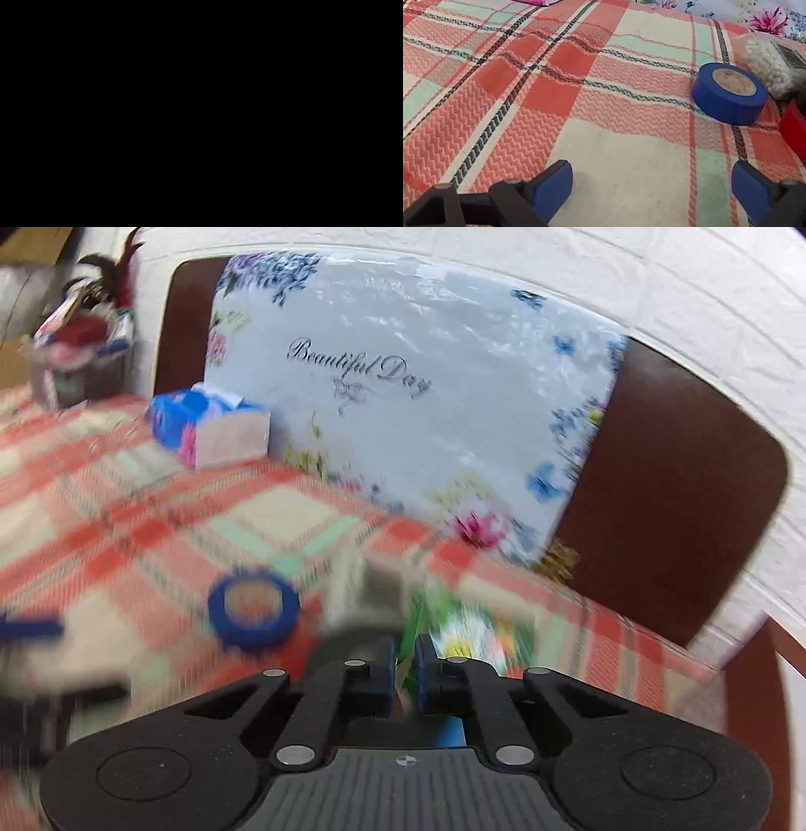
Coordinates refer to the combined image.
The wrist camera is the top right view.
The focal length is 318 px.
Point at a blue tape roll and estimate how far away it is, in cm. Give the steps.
Position in the image: (730, 93)
Opposite edges: (695, 78), (761, 110)
Size in the image = √((761 − 695)² + (110 − 78)²) = 73 px
Real size ≈ 5.3 cm
Depth = focal length × real size ÷ size in the image = 318 × 5.3 ÷ 73 = 23.1 cm
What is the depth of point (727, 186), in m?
0.166
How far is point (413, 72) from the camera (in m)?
0.185
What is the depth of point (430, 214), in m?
0.072
